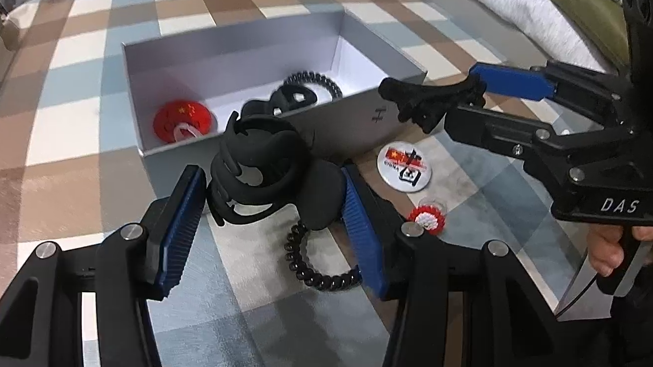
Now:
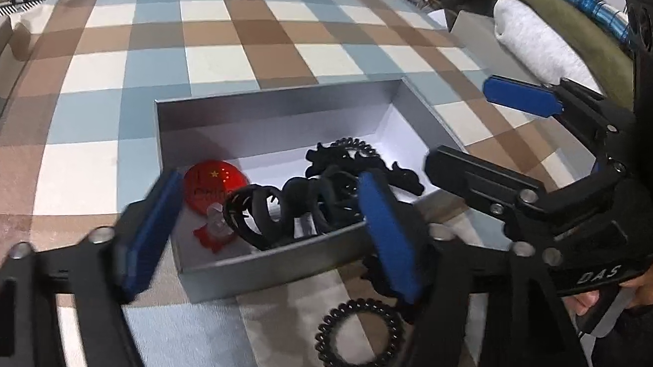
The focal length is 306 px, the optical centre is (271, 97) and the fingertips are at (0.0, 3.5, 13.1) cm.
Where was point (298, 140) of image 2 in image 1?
[258, 78]
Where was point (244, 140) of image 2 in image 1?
[209, 79]
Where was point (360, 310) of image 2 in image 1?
[328, 224]
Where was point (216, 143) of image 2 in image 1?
[183, 83]
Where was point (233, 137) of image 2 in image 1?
[198, 77]
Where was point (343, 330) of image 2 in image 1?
[312, 239]
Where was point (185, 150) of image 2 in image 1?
[155, 91]
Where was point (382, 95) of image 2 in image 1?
[329, 28]
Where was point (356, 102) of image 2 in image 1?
[306, 35]
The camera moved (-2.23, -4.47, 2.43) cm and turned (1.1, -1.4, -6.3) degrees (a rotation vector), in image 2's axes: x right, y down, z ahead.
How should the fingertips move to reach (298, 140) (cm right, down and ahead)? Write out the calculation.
Match in image 1: (258, 78)
Lens distortion: small
Corrected for the turn = (258, 78) rotated by (-1.1, 1.4, 6.3) degrees = (267, 83)
Parallax in y = 83 - 140 = -57 px
Pixels from centre = 83 - 97 = -14 px
Depth = (focal length × move down - pixels from centre × move ahead) / parallax = (306 × (-4.47) - (-14) × 2.43) / (-57) = (-1367.82 - (-34.02)) / (-57) = -1333.8 / (-57) = 23.4 cm
Right of the camera = (x - centre x) × depth / focal length = (298 - 271) × 23.4 / 306 = 2.1 cm
Down from the camera = (y - centre y) × depth / focal length = (140 - 97) × 23.4 / 306 = 3.3 cm
From the fingertips = (right, down, depth) - fingertips = (2.1, 3.3, 23.4) - (0.0, 3.5, 13.1) = (2.1, -0.2, 10.3) cm
Between the fingers? no
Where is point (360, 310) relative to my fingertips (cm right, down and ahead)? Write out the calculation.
Match in image 1: (328, 224)
Lens distortion: too large to triangulate
Depth ≈ 14.1 cm
Right of the camera ≈ 5.2 cm
Down from the camera ≈ 12.4 cm
From the fingertips = (right, down, depth) - fingertips = (5.2, 12.4, 14.1) - (0.0, 3.5, 13.1) = (5.2, 8.9, 1.0) cm
Between the fingers? no
